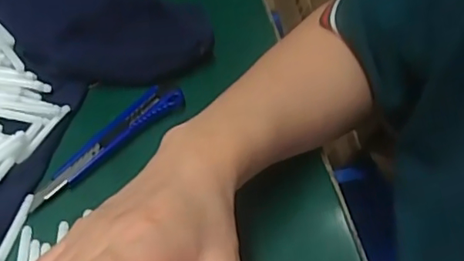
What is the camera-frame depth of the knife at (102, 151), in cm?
40.2
